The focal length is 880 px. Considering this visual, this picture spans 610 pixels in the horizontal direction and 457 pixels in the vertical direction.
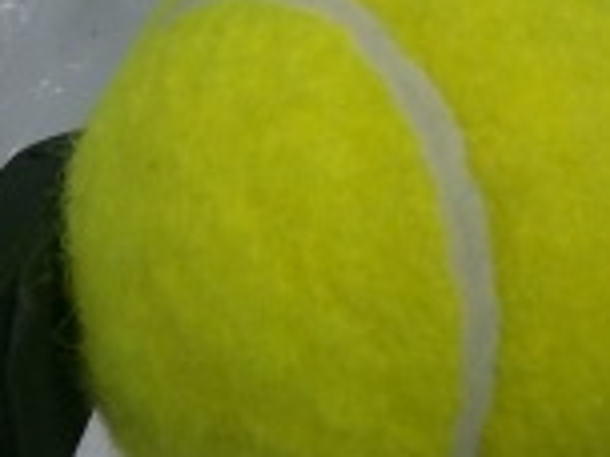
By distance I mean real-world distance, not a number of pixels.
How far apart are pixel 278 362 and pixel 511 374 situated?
0.64 inches

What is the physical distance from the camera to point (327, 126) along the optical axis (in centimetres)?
6.3

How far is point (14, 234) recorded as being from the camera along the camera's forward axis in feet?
0.248

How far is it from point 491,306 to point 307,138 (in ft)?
0.058

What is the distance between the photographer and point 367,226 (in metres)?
0.062

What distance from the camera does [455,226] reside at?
0.200 ft

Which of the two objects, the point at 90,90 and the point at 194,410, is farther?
the point at 90,90

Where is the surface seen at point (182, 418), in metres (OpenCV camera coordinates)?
(-0.009, 0.014, 0.069)

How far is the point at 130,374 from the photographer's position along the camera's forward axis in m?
0.072

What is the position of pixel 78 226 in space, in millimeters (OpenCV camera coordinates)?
(-19, 0, 76)

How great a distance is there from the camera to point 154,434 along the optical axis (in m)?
0.072

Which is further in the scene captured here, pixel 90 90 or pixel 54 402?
pixel 90 90

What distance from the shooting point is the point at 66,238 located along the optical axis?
0.259ft

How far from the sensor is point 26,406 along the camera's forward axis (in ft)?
0.241

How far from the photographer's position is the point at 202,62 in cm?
6.8

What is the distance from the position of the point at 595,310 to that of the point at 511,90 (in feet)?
0.055

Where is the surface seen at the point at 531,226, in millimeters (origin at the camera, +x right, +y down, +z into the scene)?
(16, 0, 61)

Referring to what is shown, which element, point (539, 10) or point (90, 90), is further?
point (90, 90)
